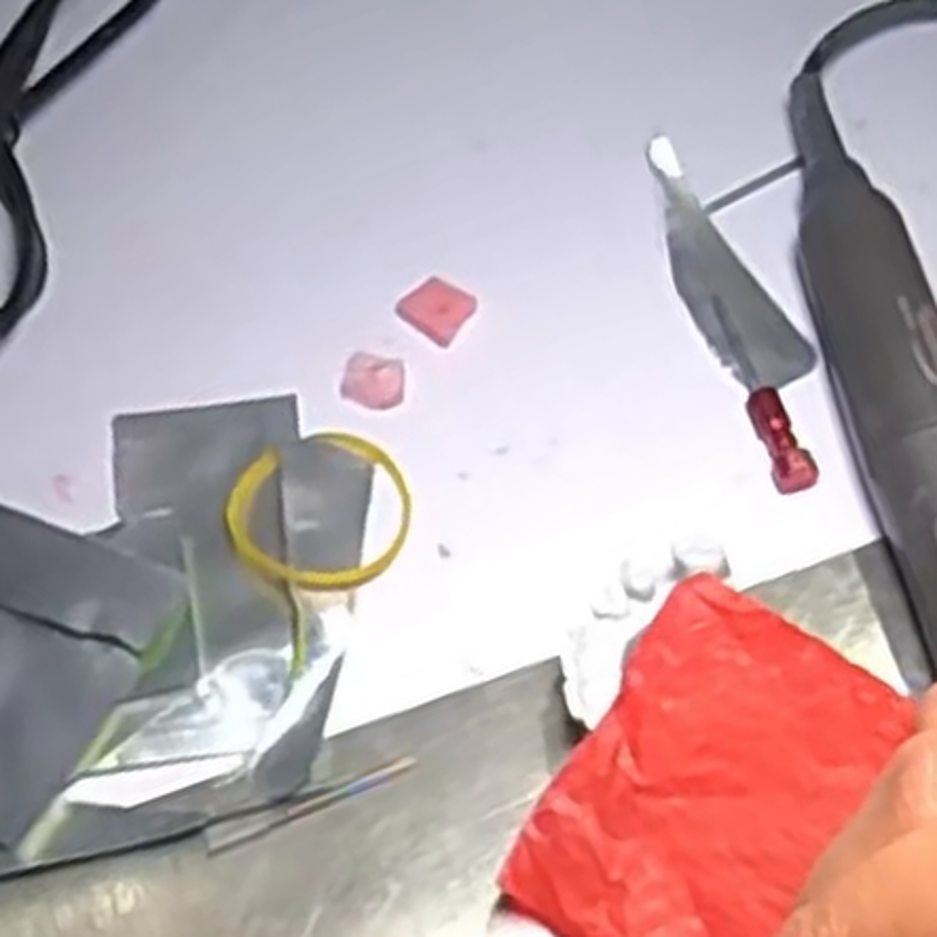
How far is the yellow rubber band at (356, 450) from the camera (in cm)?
35.0
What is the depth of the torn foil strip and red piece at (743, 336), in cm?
38.1
